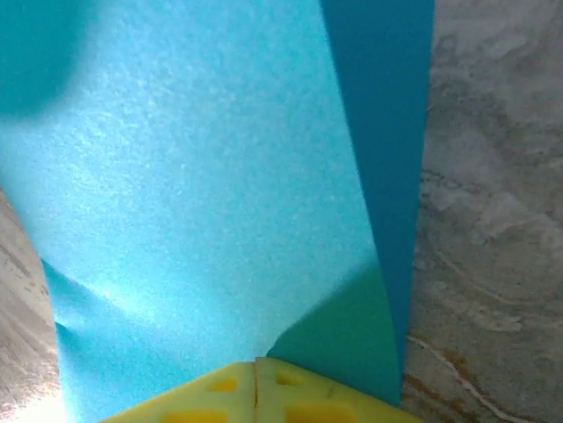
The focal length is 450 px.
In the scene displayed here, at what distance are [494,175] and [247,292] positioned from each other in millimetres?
49

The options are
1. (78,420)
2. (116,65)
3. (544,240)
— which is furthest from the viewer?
(78,420)

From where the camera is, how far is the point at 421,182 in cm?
7.1

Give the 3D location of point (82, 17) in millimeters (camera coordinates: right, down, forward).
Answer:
(-41, -40, 90)

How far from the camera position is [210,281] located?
94mm

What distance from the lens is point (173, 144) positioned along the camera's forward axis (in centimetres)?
8.9

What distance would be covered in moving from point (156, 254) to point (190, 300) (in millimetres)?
13

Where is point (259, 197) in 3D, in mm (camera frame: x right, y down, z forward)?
(-4, -2, 82)

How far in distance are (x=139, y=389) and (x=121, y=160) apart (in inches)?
2.39

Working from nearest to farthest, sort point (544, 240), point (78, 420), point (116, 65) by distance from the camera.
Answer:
point (544, 240) < point (116, 65) < point (78, 420)

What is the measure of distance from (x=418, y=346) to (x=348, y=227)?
0.02m

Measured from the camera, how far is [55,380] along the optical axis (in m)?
0.14

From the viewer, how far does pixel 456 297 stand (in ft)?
0.24

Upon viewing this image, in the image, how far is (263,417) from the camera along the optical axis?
0.220 feet

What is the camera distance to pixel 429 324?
7.5 cm

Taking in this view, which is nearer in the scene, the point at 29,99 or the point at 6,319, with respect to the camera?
the point at 29,99

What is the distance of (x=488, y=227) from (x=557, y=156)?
0.01 metres

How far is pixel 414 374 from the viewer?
0.08m

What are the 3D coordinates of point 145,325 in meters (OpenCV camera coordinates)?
(-0.034, 0.028, 0.108)

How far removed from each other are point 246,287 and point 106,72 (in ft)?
0.18

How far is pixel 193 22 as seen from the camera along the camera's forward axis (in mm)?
77

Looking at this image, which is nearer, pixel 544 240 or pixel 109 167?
pixel 544 240
